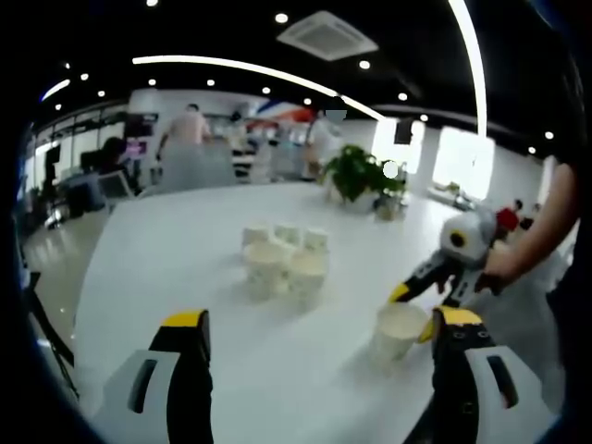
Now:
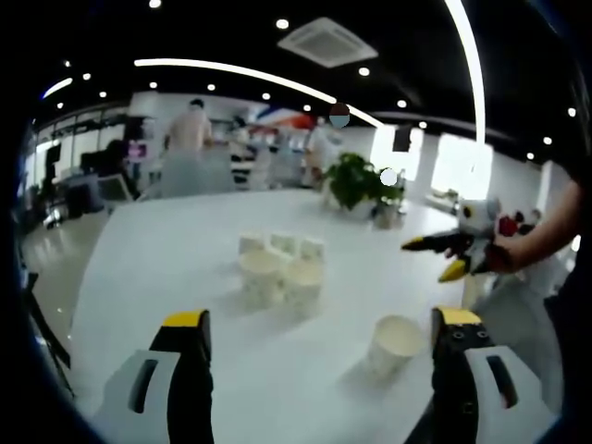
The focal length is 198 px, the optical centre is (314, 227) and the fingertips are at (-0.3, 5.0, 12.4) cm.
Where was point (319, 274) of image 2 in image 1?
[323, 264]
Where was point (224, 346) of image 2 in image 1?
[228, 339]
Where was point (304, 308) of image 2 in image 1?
[308, 298]
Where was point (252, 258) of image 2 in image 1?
[256, 249]
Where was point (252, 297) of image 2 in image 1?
[257, 288]
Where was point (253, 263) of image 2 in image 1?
[257, 254]
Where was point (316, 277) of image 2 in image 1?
[320, 266]
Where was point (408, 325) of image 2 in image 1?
[411, 310]
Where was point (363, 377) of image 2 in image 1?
[367, 366]
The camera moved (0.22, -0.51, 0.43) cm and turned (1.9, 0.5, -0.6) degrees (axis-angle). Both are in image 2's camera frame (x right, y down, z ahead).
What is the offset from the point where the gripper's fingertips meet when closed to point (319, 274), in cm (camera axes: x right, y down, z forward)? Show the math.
Same point in image 1: (323, 264)
Lens distortion: small
With the camera's turn undone = (323, 264) rotated by (-1.9, -0.5, 0.6) degrees = (321, 271)
Parallax in y = 271 - 274 = -3 px, too small to triangulate
Depth by eye ≈ 31.6 cm
Right of the camera = (x - centre x) · depth / focal length = (319 - 314) · 31.6 / 198 = 0.8 cm
Down from the camera = (y - centre y) · depth / focal length = (274 - 227) · 31.6 / 198 = 7.5 cm
Offset = (right, down, depth) - fingertips = (0.8, 7.5, 31.6) - (-0.3, 5.0, 12.4) = (1.1, 2.5, 19.2) cm
If I closed now, would that point be between the fingertips? no
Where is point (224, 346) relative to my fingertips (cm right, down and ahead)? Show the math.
Same point in image 1: (228, 339)
Lens distortion: too large to triangulate
Depth by eye ≈ 22.6 cm
Right of the camera ≈ -13.1 cm
Down from the camera ≈ 17.2 cm
Offset = (right, down, depth) - fingertips = (-13.1, 17.2, 22.6) - (-0.3, 5.0, 12.4) = (-12.8, 12.2, 10.2) cm
If I closed now, would that point be between the fingertips? no
